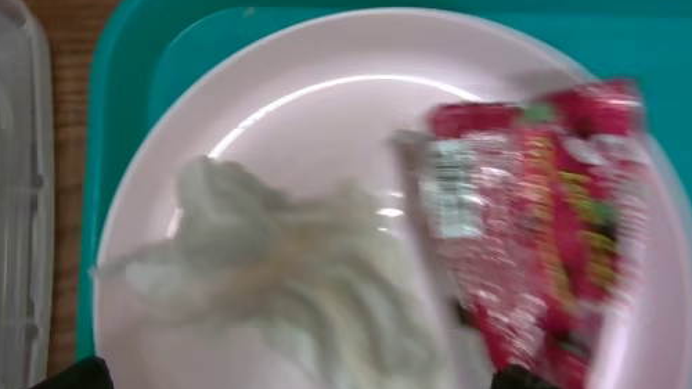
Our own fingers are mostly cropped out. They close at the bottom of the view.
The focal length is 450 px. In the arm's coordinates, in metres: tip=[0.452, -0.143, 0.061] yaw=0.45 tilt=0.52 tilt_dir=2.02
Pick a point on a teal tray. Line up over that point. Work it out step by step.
Teal tray: at (649, 26)
Going straight down, the gripper lands at: (301, 331)
Error right in the image ≈ 0.129 m
Error up in the image ≈ 0.112 m
Image right, in the arm's axes = (cos(yaw), sin(yaw)) = (cos(0.45), sin(0.45)) = (0.900, 0.435)
Image up, in the arm's axes = (-sin(yaw), cos(yaw)) = (-0.435, 0.900)
Move = error right * image right + error up * image up = 0.129 * (0.900, 0.435) + 0.112 * (-0.435, 0.900) = (0.067, 0.157) m
Target = tip + move = (0.452, -0.143) + (0.067, 0.157) = (0.519, 0.014) m
Distance to move = sqrt(0.067^2 + 0.157^2) = 0.171 m
Lined up before moving (within 0.02 m)? 0.171 >= 0.02, so no
